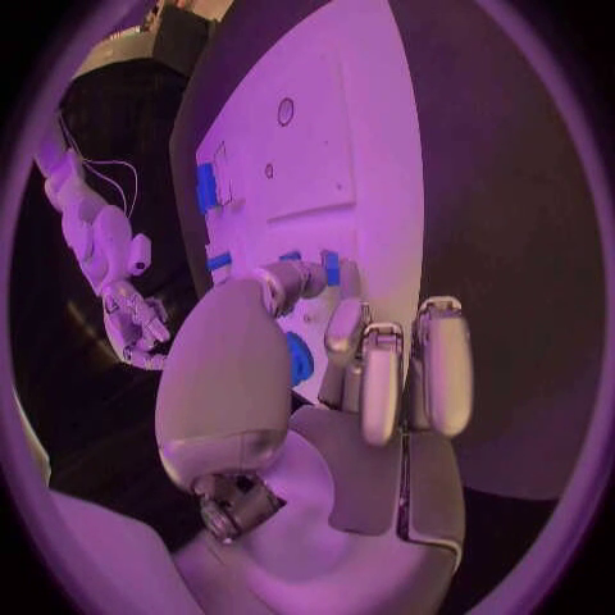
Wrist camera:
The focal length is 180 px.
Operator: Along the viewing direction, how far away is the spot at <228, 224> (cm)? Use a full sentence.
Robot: Seen from the camera, the spot at <228, 224> lies at a depth of 24.7 centimeters.
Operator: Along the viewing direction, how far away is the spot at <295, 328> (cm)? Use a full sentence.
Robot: Seen from the camera, the spot at <295, 328> lies at a depth of 21.8 centimeters.
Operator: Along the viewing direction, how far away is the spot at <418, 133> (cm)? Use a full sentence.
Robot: Seen from the camera, the spot at <418, 133> lies at a depth of 7.5 centimeters.
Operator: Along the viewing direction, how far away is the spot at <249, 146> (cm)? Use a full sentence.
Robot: Seen from the camera, the spot at <249, 146> lies at a depth of 16.5 centimeters.
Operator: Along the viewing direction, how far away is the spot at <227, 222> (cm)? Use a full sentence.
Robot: Seen from the camera, the spot at <227, 222> lies at a depth of 24.8 centimeters.
